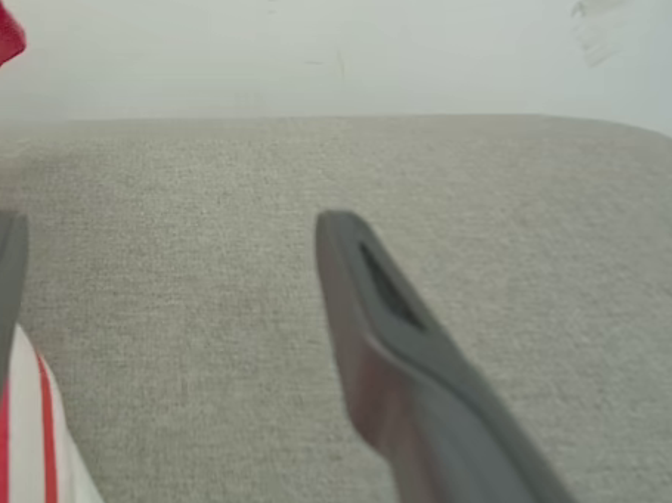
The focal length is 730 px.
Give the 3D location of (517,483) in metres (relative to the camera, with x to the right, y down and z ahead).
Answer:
(0.015, 0.020, 0.070)

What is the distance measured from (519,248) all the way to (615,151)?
0.473ft

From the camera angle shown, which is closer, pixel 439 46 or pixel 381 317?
pixel 381 317

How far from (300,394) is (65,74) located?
0.425 m

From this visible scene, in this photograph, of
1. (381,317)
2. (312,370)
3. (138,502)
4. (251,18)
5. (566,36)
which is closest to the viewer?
(381,317)

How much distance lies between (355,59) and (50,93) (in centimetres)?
25.9

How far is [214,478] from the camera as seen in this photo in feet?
0.710

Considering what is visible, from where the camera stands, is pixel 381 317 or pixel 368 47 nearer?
pixel 381 317

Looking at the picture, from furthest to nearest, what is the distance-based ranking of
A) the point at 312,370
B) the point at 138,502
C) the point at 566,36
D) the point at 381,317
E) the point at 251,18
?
the point at 566,36, the point at 251,18, the point at 312,370, the point at 138,502, the point at 381,317

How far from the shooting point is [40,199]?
1.048 feet

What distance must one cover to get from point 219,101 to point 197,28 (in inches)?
2.62

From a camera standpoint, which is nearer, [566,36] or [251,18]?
[251,18]

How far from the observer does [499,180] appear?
0.397m

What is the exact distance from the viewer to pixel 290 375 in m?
0.254

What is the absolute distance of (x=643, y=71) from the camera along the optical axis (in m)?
0.674

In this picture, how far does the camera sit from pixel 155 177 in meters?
0.353

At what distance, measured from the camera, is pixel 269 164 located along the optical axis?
38.0cm

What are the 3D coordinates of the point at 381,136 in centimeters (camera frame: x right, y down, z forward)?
(2.5, -6.7, 43.0)

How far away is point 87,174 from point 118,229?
0.058 m

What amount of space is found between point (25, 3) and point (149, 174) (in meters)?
0.272

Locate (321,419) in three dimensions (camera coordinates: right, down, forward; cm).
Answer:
(-0.6, 5.4, 24.2)

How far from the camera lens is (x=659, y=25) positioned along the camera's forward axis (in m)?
0.653

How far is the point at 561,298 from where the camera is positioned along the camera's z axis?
318mm
